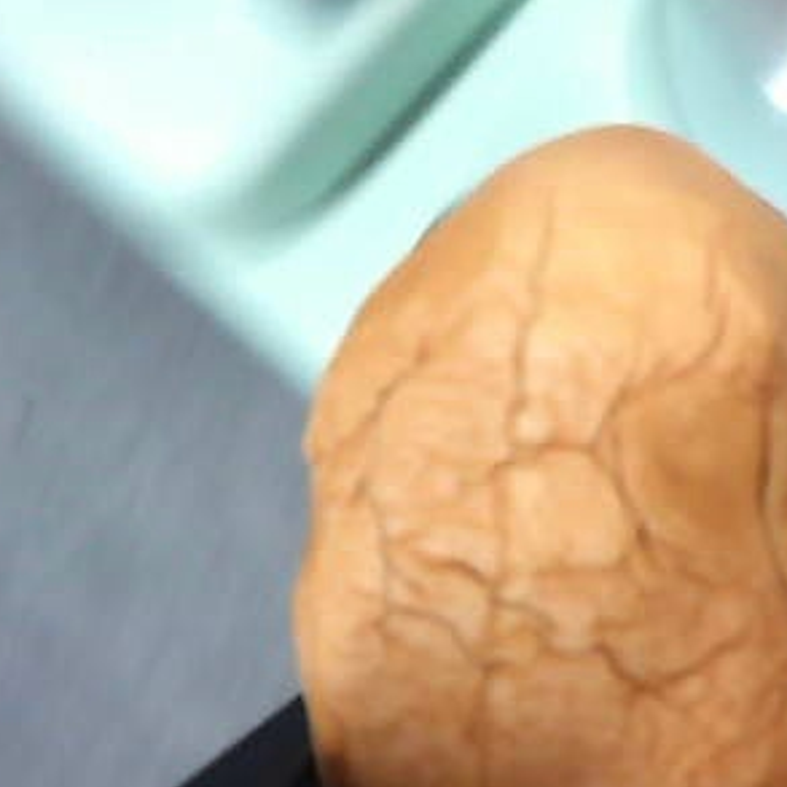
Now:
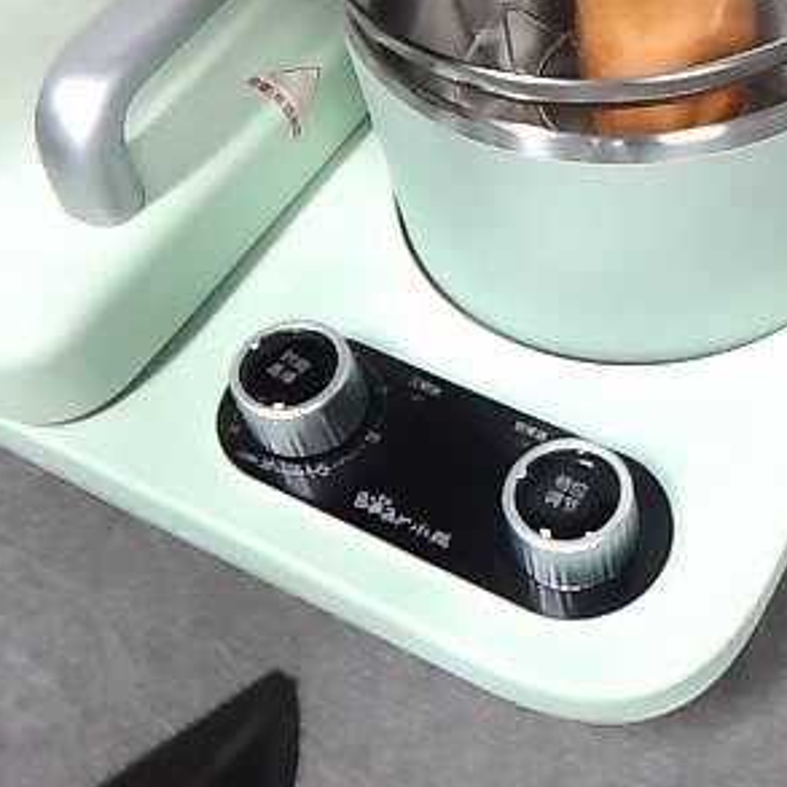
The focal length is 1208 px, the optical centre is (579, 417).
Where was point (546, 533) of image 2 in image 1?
hidden
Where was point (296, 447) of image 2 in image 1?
hidden
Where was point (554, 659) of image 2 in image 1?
hidden
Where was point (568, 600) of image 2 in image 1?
hidden
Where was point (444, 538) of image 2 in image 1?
hidden
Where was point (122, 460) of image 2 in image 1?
[298, 308]
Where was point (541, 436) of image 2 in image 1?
hidden
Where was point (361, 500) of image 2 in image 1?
hidden
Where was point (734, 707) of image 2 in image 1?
out of view
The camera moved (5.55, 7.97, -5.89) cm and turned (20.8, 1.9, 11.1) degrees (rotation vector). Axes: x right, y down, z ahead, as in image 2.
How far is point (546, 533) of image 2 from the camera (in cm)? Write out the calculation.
In image 1: hidden, so can't triangulate
Estimated depth ≈ 29.3 cm
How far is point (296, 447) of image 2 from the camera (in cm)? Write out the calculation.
In image 1: hidden, so can't triangulate
Estimated depth ≈ 32.4 cm
